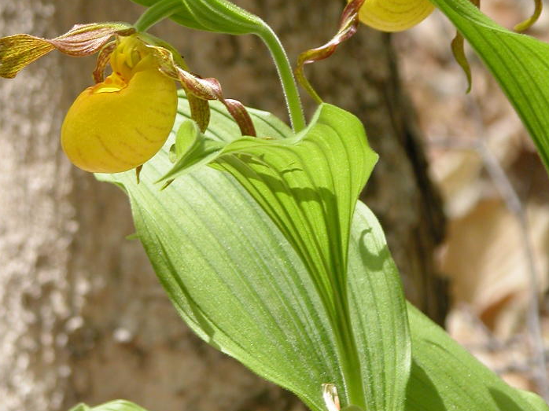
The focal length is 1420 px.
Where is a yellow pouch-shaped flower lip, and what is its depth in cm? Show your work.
Location: (121, 114)
Endpoints: (85, 170), (157, 56)
Span in the image = √((157 - 85)² + (170 - 56)²) = 135 px
Real span ≈ 3.4 cm
Depth = focal length × real span / span in the image = 1420 × 3.4 / 135 = 35.8 cm
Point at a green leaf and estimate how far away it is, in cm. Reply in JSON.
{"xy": [278, 275], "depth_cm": 42.3}
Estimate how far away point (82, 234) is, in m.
0.551
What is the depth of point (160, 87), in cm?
36.3
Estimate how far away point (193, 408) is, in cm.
55.7
